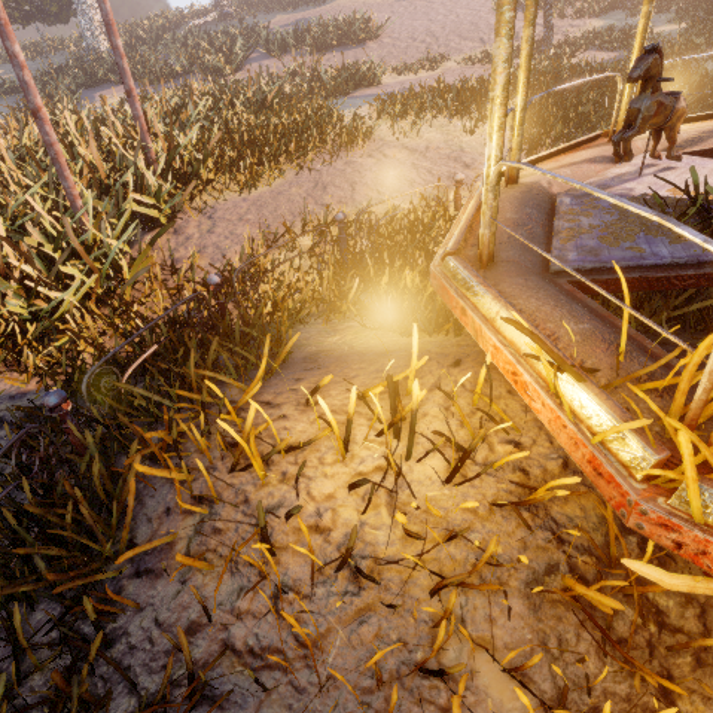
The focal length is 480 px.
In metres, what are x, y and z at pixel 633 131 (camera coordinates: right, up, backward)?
(2.28, 1.85, -4.40)

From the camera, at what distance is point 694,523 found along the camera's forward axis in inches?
58.9

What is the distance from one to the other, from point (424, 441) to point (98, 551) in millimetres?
1894

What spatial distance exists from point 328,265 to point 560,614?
4757 millimetres

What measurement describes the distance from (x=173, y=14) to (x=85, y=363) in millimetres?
43851

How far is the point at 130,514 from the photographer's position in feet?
7.64

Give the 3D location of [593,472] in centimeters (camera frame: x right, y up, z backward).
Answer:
(86, -43, -180)

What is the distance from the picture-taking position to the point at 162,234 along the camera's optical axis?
6.43 meters

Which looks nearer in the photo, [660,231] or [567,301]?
[567,301]

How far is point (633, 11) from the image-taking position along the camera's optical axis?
17.8 m

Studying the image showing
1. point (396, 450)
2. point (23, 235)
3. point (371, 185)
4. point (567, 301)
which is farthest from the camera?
point (371, 185)

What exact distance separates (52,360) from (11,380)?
2.42 ft

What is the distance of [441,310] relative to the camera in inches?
166

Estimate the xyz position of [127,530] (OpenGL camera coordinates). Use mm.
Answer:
(-1201, -914, -2322)

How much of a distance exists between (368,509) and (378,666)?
65 cm

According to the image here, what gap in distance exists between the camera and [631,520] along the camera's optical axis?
1.63 metres

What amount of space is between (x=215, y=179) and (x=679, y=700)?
8.42 metres

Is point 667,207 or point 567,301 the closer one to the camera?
point 567,301

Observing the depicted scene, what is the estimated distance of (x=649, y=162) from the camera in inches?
203

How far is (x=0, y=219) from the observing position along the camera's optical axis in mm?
6072

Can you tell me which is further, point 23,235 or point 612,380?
point 23,235

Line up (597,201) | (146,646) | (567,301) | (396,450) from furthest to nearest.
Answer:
1. (597,201)
2. (567,301)
3. (396,450)
4. (146,646)

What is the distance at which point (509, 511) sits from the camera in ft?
7.21
